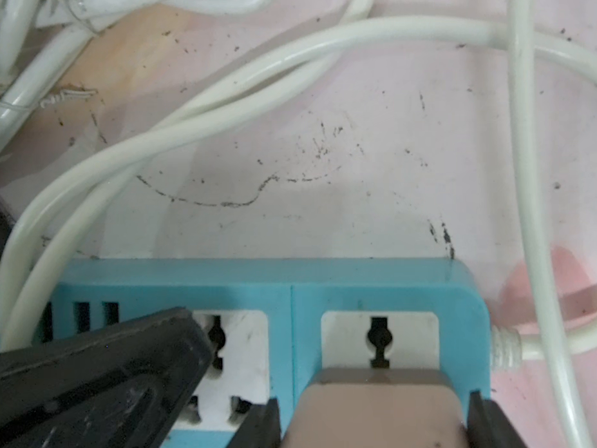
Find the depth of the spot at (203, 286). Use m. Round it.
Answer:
It's about 0.14 m away.
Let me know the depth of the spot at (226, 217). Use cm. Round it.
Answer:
It's roughly 17 cm from the lens.
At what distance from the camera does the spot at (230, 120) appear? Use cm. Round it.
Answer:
About 15 cm from the camera.
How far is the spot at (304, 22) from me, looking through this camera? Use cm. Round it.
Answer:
15 cm.
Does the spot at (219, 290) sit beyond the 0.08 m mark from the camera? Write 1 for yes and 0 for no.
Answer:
1
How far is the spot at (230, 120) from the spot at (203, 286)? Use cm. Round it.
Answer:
Close to 5 cm.
